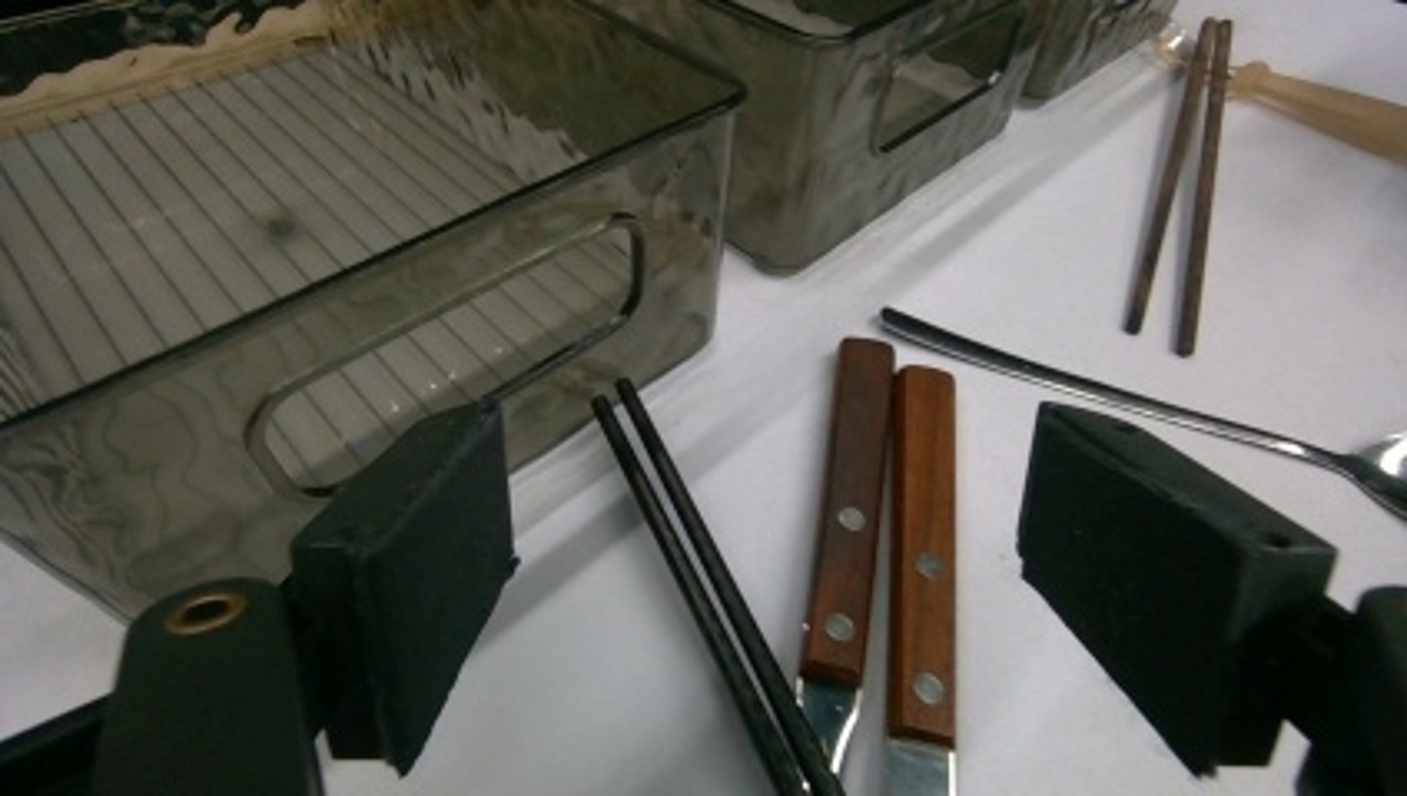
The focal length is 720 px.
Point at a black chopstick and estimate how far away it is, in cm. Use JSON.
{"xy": [788, 751], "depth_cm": 13.9}
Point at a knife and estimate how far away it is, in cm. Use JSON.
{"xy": [851, 492], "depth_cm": 17.4}
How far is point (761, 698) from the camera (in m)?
0.146
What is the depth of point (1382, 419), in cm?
21.4
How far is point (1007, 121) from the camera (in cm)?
29.5
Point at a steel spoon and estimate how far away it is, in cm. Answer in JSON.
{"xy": [1375, 469], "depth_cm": 19.6}
